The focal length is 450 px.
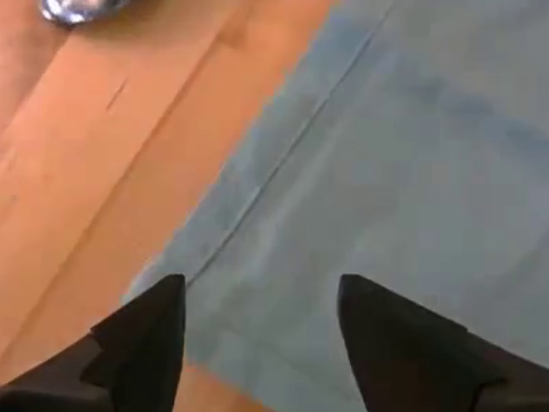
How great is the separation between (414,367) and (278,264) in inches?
2.75

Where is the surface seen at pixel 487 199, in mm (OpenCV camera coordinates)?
(64, -2, 143)

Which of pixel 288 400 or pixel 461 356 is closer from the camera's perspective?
pixel 461 356

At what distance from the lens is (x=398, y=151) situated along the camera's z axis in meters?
0.146

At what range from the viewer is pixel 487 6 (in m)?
0.152

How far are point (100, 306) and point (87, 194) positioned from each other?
0.038 meters

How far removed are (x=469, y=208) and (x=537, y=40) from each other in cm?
5.8

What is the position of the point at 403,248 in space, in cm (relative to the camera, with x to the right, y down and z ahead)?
(3.9, 1.3, 14.1)

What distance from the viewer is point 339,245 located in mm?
142

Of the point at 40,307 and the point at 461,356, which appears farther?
the point at 40,307

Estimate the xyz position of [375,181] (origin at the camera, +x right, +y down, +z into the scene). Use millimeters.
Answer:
(31, -7, 144)

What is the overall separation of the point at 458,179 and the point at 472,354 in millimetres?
84

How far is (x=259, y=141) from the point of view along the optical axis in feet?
0.481

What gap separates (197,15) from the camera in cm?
15.3

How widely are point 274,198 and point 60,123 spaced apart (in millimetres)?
79

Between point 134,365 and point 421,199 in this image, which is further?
point 421,199

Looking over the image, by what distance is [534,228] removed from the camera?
0.142 metres

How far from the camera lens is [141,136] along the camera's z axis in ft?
0.483

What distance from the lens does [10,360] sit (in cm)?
13.7

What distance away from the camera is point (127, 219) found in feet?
0.471
